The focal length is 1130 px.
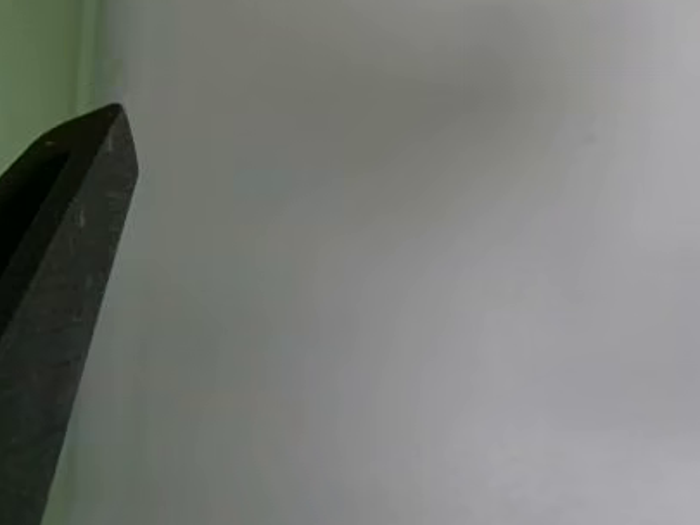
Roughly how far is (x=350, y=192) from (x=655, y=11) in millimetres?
90

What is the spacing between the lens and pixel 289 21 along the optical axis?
0.280 meters

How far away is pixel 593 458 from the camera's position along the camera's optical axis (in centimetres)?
27.0

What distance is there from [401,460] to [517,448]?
2.8cm

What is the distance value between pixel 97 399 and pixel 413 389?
0.075 metres

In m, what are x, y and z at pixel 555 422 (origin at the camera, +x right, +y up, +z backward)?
(0.050, -0.038, -0.271)

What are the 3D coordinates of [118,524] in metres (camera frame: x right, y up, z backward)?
(-0.053, -0.061, -0.275)

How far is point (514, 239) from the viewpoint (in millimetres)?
274

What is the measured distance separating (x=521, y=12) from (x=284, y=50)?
0.196 feet

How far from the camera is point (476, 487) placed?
0.271 meters

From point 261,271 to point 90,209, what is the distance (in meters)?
0.160

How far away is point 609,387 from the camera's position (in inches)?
10.66

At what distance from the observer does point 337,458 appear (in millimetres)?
273

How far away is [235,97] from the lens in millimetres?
280

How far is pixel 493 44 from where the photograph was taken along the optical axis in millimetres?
277

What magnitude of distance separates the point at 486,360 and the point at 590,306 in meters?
0.029

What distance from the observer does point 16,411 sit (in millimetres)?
100

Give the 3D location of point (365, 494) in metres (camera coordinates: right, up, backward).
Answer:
(0.005, -0.055, -0.273)
